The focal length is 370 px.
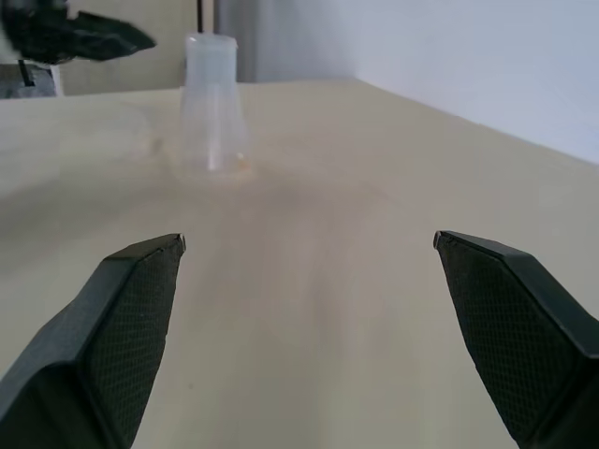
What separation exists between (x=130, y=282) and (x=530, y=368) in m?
0.073

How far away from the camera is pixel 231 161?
392 mm

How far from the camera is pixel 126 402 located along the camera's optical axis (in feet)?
0.217

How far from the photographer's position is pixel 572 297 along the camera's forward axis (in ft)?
0.207

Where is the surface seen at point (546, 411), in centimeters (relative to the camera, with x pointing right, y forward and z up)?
(4.2, 6.1, -3.1)

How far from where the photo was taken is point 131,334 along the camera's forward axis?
0.068 meters

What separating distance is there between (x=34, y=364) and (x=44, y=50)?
0.987 feet

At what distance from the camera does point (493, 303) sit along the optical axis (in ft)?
0.242

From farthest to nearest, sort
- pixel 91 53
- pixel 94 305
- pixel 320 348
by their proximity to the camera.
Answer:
pixel 91 53 → pixel 320 348 → pixel 94 305

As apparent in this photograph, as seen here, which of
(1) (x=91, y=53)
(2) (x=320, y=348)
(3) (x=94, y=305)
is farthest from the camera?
(1) (x=91, y=53)

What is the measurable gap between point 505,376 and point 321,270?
19.6 cm

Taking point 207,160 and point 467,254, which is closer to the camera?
point 467,254

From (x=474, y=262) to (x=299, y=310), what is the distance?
162mm

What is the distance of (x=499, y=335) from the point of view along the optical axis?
72 millimetres

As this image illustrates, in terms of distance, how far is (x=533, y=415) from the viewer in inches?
2.49

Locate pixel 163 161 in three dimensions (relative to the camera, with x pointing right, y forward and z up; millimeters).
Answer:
(-142, 399, 68)

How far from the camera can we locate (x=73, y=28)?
266 mm

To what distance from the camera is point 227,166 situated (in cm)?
39.2

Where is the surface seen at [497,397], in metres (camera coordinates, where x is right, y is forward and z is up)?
(0.041, 0.073, -0.035)

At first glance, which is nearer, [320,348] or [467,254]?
[467,254]

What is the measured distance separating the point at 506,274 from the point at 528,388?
20 millimetres
